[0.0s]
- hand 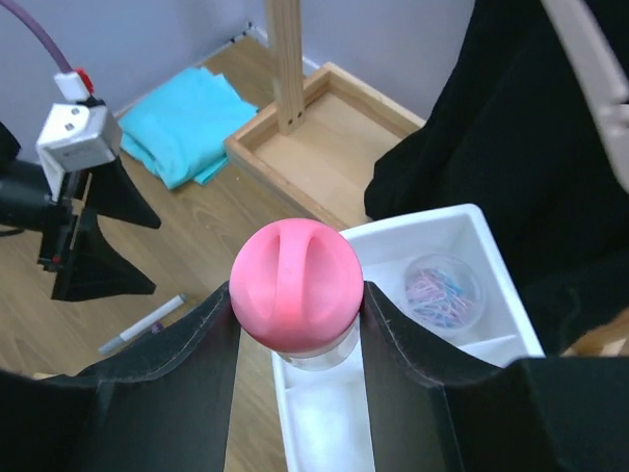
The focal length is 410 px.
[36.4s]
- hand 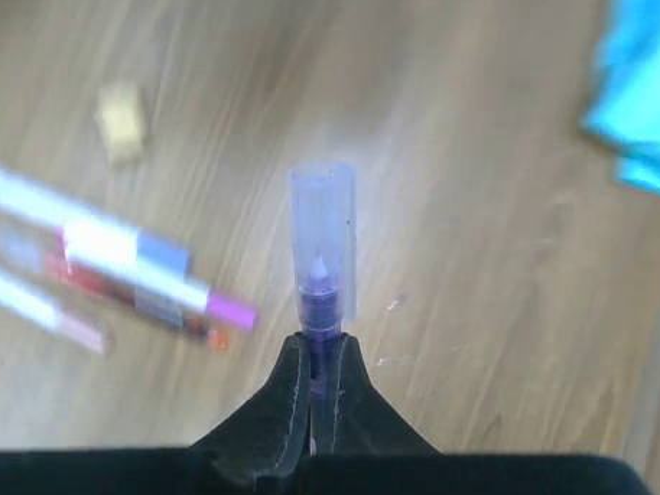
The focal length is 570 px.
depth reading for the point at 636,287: 0.39 metres
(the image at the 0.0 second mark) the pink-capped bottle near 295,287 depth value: 0.11 metres
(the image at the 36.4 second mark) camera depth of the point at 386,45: 0.38 metres
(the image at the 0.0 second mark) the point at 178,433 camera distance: 0.08 metres
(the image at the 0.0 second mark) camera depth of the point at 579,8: 0.22 metres
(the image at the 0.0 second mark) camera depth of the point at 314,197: 0.62 metres
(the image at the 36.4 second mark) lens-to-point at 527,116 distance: 0.39 metres
